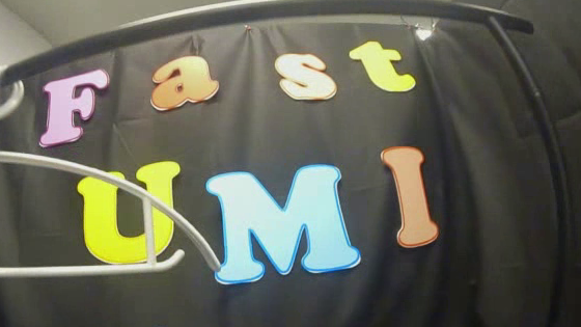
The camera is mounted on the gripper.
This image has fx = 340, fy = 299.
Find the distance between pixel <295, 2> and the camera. 205 millimeters
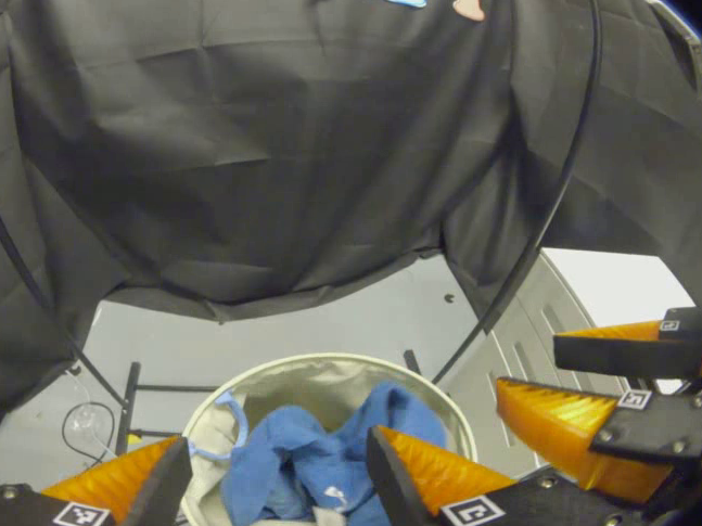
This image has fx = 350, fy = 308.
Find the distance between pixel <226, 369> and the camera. 912 millimeters
